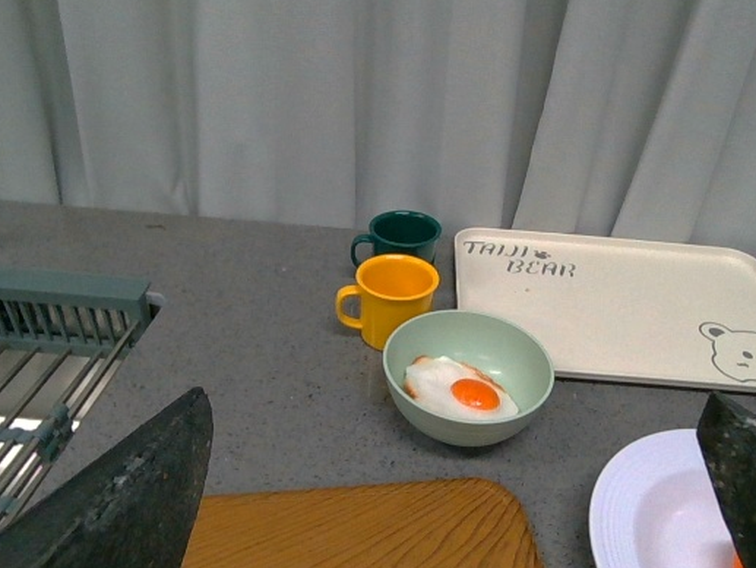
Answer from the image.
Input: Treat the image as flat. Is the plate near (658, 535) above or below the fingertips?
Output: below
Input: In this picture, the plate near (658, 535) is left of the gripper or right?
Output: right
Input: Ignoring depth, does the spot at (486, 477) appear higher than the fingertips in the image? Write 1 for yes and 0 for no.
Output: 0
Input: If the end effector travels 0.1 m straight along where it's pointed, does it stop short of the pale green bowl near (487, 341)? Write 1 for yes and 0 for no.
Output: 1
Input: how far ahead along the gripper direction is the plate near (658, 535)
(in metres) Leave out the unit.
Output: 0.183
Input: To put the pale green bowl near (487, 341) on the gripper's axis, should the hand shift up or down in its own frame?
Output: down
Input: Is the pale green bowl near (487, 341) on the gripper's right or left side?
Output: right
